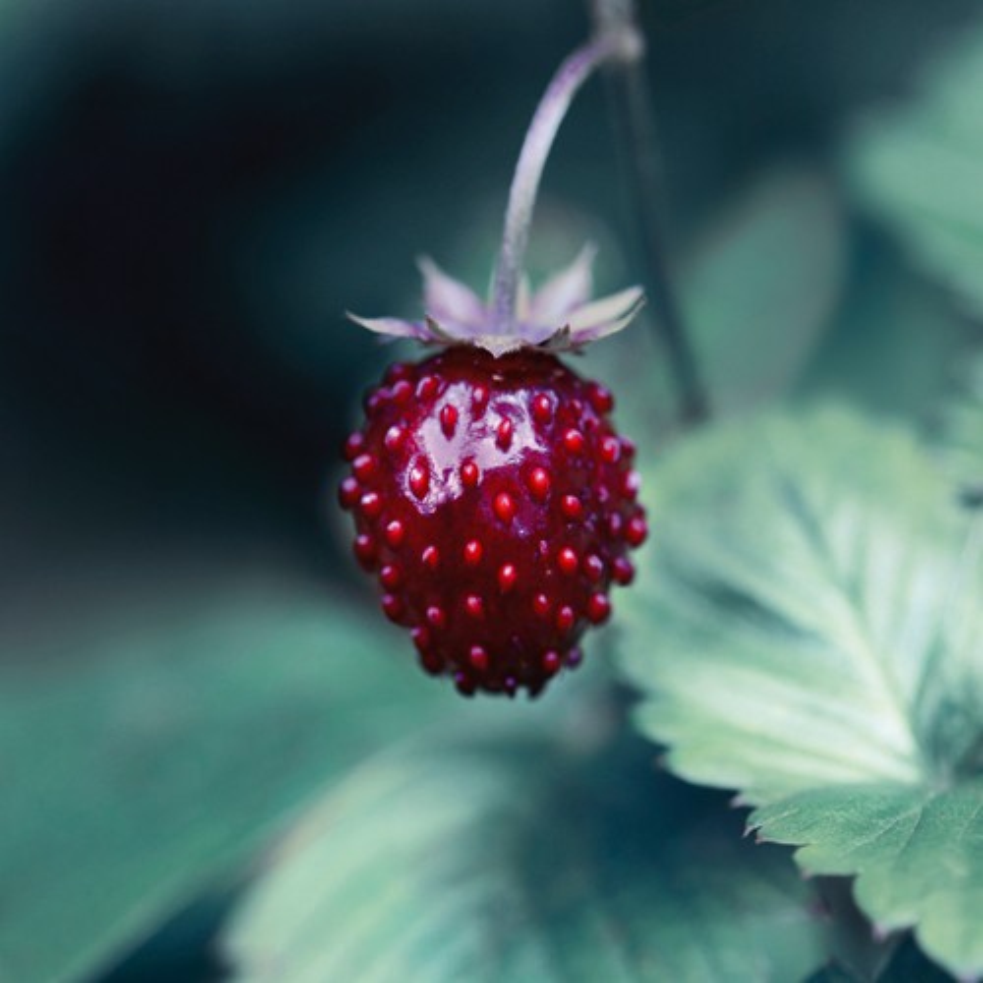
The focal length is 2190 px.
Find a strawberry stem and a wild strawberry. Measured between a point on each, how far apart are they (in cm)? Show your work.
Strawberry stem: at (539, 154), depth ≈ 8.8 cm
Wild strawberry: at (500, 451), depth ≈ 8.5 cm
Offset in the image plane ≈ 1.2 cm
Depth offset = 8.8 - 8.5 = 0.3 cm
Straight-line distance = √(offset in the image plane² + depth offset²) = √(1.2² + 0.3²) = 1.2 cm
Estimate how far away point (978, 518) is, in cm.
10.2
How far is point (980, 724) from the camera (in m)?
0.093
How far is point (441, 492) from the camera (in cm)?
8.5
